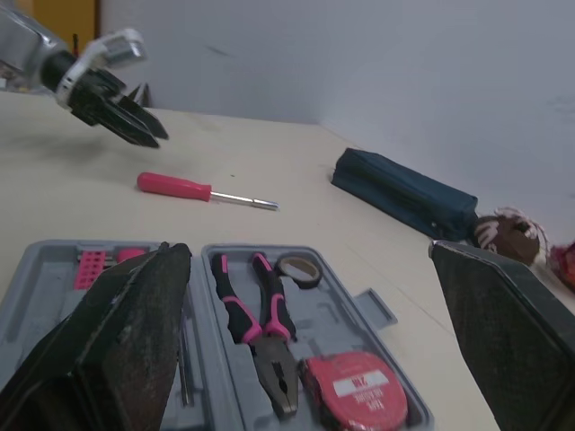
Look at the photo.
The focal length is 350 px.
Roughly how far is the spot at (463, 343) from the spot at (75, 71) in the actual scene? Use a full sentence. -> The spot at (463, 343) and the spot at (75, 71) sit about 16.5 in from each other.
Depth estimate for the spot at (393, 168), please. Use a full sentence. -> The camera's distance to the spot at (393, 168) comes out to 24.2 in.
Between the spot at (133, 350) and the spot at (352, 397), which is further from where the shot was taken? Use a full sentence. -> Of the spot at (352, 397) and the spot at (133, 350), the one with the larger depth is the spot at (352, 397).
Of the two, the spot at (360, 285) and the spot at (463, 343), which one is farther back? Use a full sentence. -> Out of the spot at (360, 285) and the spot at (463, 343), the one further from the camera is the spot at (360, 285).
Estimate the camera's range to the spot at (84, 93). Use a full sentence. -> The scene depth at the spot at (84, 93) is 14.3 in.
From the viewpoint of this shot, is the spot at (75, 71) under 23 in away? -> Yes
